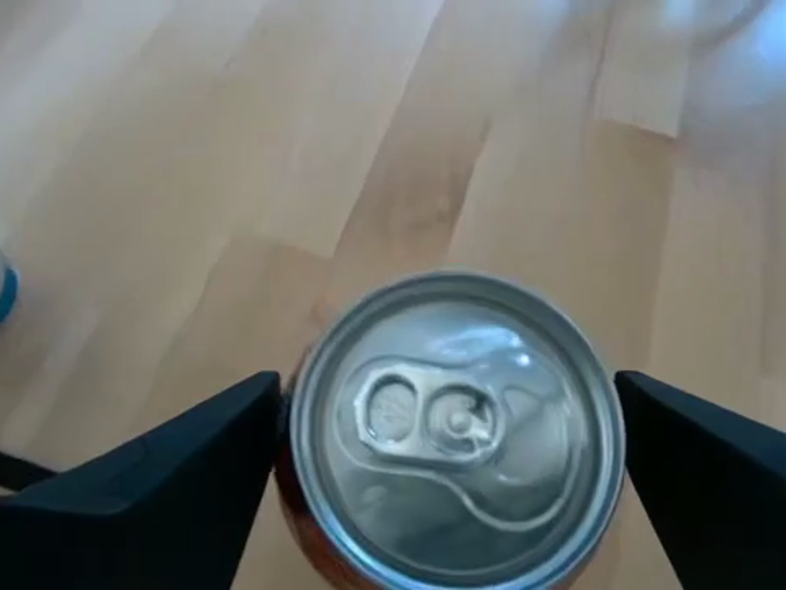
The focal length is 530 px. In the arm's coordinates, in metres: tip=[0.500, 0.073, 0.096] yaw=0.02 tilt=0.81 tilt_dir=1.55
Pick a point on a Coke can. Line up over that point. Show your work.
Coke can: at (451, 469)
Going straight down, the gripper lands at: (441, 392)
Offset right in the image: about -0.001 m
Offset up in the image: about -0.018 m
Image right, in the arm's axes = (cos(yaw), sin(yaw)) = (cos(0.02), sin(0.02)) = (1.000, 0.020)
Image up, in the arm's axes = (-sin(yaw), cos(yaw)) = (-0.020, 1.000)
Move = offset right * image right + offset up * image up = -0.001 * (1.000, 0.020) + (-0.018) * (-0.020, 1.000) = (-0.001, -0.018) m
Target = tip + move = (0.500, 0.073) + (-0.001, -0.018) = (0.499, 0.055) m
Length of the move = sqrt((-0.001)^2 + (-0.018)^2) = 0.018 m
Lined up already (within 0.02 m)? 0.018 < 0.02, so yes
